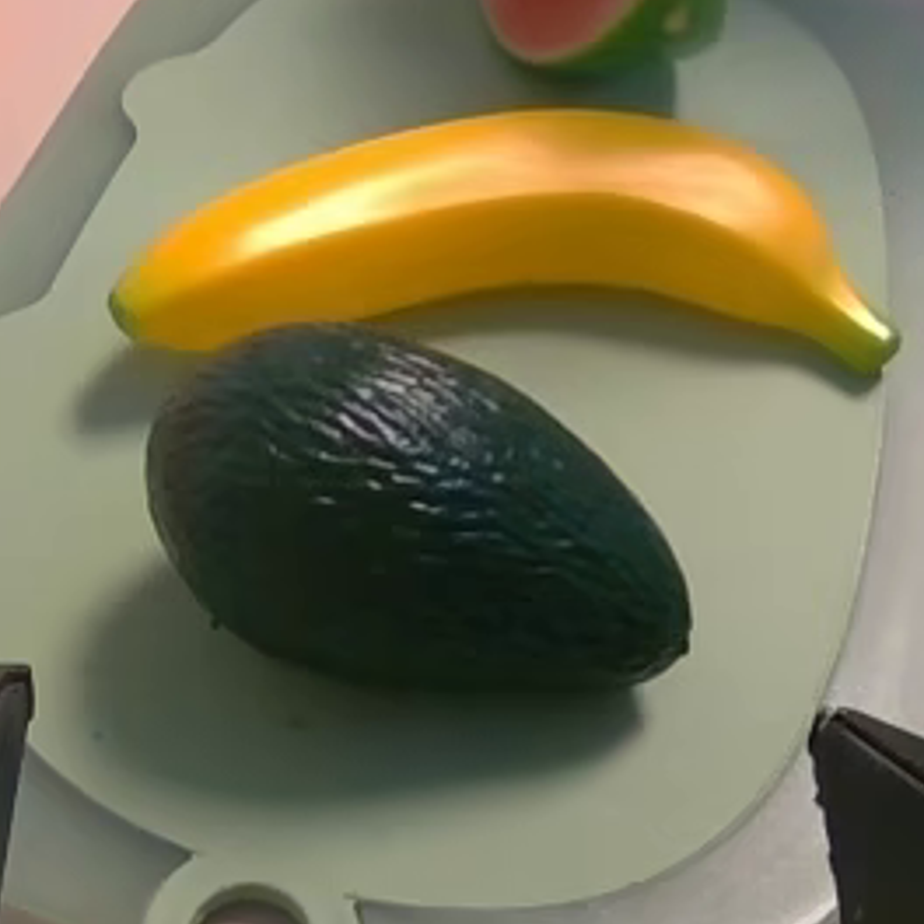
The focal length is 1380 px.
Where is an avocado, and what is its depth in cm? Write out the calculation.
Position in the image: (414, 509)
Opposite edges: (148, 436), (689, 616)
Size in pixels = √((689 − 148)² + (616 − 436)²) = 570 px
Physical size ≈ 9.3 cm
Depth = focal length × physical size ÷ size in pixels = 1380 × 9.3 ÷ 570 = 22.5 cm
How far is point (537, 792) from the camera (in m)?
0.232
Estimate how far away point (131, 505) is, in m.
0.270
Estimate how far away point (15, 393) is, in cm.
28.9
